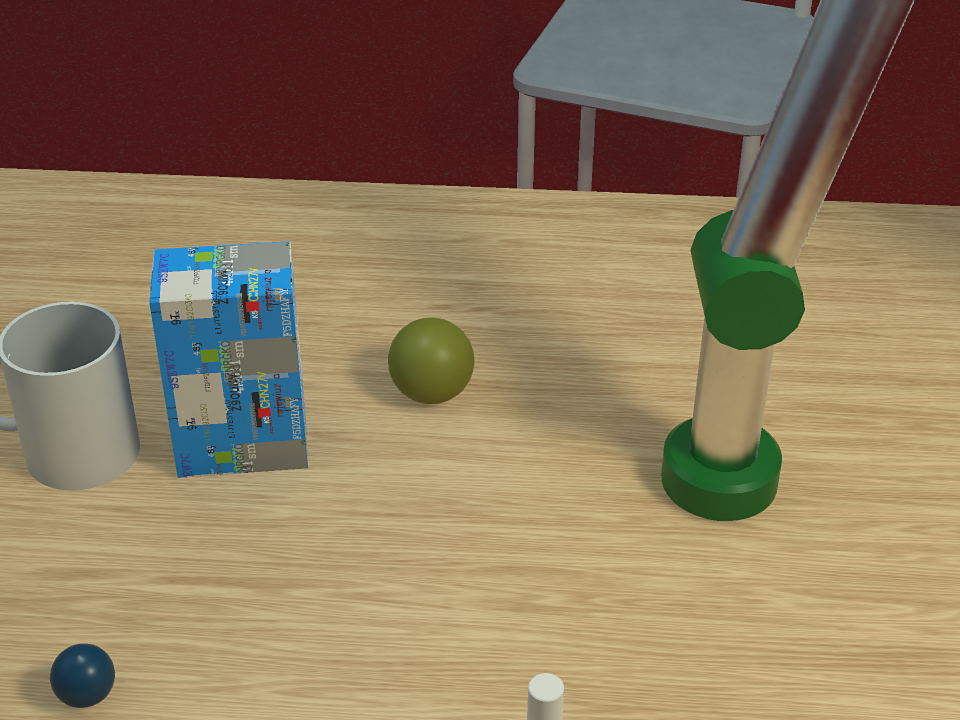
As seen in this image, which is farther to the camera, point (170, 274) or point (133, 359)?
point (133, 359)

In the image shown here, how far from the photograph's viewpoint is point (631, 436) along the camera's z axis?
3.919 feet

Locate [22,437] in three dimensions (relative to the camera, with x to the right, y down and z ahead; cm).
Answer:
(-33.0, 5.6, 113.5)

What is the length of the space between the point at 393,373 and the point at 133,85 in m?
2.482

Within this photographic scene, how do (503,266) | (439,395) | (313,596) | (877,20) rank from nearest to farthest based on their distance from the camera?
(877,20) < (313,596) < (439,395) < (503,266)

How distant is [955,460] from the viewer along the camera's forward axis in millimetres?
1175

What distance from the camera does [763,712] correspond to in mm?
992

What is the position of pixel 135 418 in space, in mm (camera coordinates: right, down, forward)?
(-256, 44, 1171)

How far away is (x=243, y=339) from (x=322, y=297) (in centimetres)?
25.2

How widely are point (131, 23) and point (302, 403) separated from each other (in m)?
2.808

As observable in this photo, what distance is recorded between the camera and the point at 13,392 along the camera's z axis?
110.5cm

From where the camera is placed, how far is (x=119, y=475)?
1.158m

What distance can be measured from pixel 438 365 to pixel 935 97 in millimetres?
2574

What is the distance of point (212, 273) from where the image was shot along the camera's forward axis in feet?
3.545

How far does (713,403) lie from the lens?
1079mm

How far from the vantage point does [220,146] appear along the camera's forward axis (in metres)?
3.296
